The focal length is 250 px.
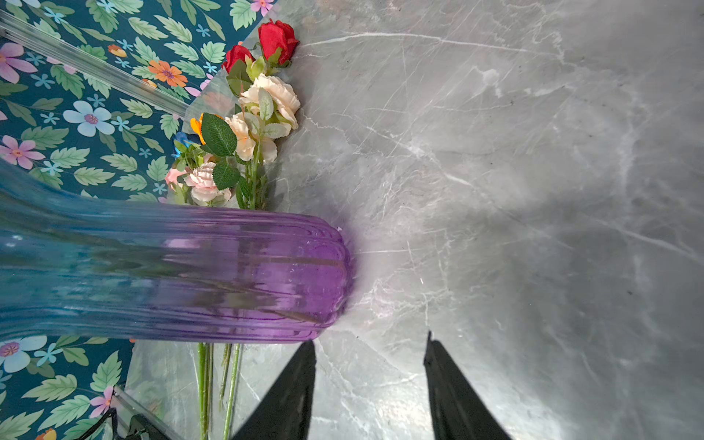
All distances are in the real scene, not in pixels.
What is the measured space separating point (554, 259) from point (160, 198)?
3.083 ft

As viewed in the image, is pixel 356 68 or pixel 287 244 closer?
pixel 287 244

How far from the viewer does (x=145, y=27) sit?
1.885 feet

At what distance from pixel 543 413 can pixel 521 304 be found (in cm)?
5.1

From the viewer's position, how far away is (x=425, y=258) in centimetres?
18.6

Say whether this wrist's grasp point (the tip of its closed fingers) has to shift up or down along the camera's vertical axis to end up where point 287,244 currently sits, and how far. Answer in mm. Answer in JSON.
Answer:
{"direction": "up", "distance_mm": 29}

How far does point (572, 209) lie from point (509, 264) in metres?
0.045

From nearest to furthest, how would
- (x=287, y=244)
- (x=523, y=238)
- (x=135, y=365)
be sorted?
(x=523, y=238) < (x=287, y=244) < (x=135, y=365)

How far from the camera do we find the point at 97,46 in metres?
0.615

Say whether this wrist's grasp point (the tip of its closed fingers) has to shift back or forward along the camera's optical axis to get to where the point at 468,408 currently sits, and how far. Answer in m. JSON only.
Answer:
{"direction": "back", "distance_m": 0.032}

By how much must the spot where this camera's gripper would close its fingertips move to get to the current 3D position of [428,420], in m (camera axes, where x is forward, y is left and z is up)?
(0.066, -0.040, -0.076)

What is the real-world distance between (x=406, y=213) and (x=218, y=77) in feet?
2.279

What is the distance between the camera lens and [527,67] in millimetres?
172

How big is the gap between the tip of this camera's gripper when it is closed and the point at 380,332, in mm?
109

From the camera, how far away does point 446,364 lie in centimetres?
7.7

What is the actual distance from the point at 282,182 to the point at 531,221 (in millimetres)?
286

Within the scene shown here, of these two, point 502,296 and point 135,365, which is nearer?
point 502,296

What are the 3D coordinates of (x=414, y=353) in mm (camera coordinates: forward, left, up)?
(175, -33, -93)

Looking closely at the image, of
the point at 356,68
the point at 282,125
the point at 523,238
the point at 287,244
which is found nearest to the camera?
the point at 523,238

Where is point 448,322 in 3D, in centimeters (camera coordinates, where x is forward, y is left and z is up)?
(16.6, -5.5, -6.9)

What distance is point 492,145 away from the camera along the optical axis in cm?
17.4

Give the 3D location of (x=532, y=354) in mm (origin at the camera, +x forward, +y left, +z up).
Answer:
(136, -91, -73)

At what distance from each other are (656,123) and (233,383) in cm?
41.9

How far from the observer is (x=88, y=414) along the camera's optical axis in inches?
21.79

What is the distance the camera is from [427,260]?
0.606ft

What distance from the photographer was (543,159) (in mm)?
154
